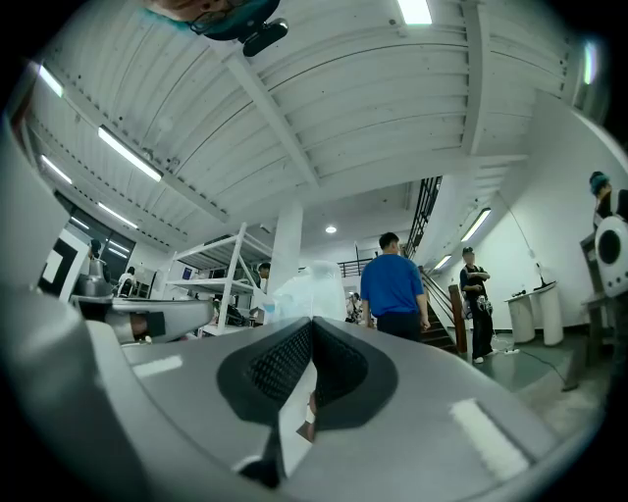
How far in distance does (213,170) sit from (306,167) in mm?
1320

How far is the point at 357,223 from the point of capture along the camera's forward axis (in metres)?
6.79

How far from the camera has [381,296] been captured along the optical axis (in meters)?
1.11

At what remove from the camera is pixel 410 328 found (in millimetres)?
934

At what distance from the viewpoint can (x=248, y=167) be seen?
1705mm

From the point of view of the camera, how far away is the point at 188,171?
5.374ft

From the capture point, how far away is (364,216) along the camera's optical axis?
21.990 ft

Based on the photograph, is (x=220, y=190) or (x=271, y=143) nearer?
(x=271, y=143)

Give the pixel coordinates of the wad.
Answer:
(310,287)

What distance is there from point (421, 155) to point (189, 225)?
14.631ft

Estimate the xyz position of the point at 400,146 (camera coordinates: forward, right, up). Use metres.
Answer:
(1.368, 0.991, 1.145)

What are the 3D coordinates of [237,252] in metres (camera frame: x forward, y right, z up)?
(1.228, -0.674, -0.053)

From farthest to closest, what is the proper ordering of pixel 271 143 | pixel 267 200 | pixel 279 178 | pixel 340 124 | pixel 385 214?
pixel 385 214, pixel 267 200, pixel 279 178, pixel 271 143, pixel 340 124

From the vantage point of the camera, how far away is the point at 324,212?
636.8 centimetres

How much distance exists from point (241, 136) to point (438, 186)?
3.59 meters

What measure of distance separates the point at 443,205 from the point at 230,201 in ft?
12.40

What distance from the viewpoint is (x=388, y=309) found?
1.05 meters
